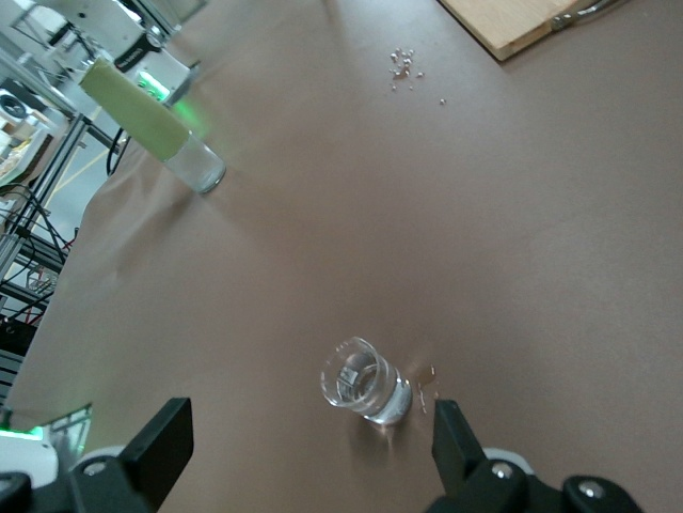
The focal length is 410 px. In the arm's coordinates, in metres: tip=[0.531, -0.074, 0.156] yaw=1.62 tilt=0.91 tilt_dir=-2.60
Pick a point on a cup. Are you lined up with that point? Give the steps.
Cup: pixel (359, 382)
Spot straight below the gripper: (454, 472)
Error right in the picture ≈ -0.059 m
Error up in the picture ≈ 0.069 m
Picture right, in the arm's axes = (cos(yaw), sin(yaw)) = (cos(1.62), sin(1.62)) = (-0.049, 0.999)
Picture up, in the arm's axes = (-sin(yaw), cos(yaw)) = (-0.999, -0.049)
Move = error right * picture right + error up * picture up = -0.059 * (-0.049, 0.999) + 0.069 * (-0.999, -0.049) = (-0.066, -0.062) m
Goal = tip + move = (0.531, -0.074) + (-0.066, -0.062) = (0.465, -0.136) m
Distance to move = sqrt((-0.066)^2 + (-0.062)^2) = 0.091 m
Lined up (within 0.02 m)? 0.091 >= 0.02, so no
